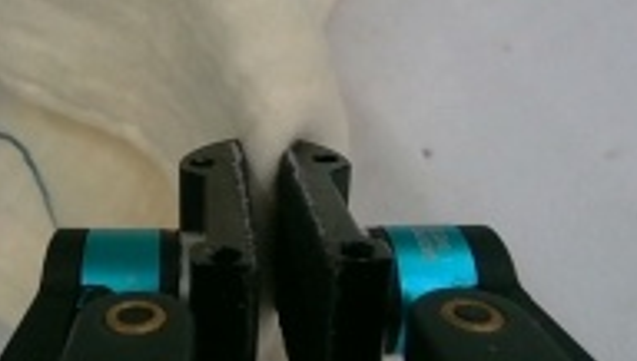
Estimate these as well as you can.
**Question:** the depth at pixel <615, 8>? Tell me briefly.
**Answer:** Somewhere near 7.3 inches.

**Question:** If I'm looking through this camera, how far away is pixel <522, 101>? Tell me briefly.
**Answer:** The camera is 6.8 inches from pixel <522, 101>.

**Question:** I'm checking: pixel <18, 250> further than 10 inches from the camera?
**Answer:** no

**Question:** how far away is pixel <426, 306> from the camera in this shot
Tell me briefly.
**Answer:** I'd say 2.9 inches.

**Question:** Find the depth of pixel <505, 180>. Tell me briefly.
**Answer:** That's 6.4 inches.

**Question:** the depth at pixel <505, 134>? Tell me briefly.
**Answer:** The depth is 6.7 inches.

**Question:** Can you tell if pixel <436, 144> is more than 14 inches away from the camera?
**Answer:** no

